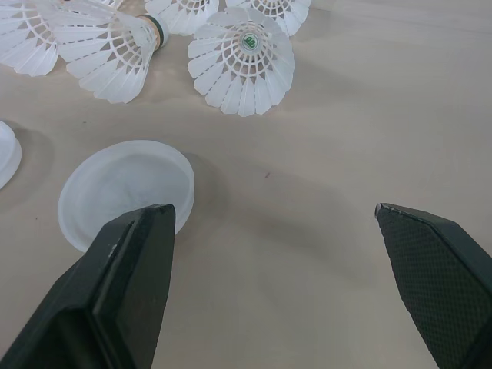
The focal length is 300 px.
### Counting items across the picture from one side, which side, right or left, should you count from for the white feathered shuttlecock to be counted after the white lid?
left

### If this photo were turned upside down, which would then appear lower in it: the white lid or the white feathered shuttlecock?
the white feathered shuttlecock

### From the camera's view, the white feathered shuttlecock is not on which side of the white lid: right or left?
left

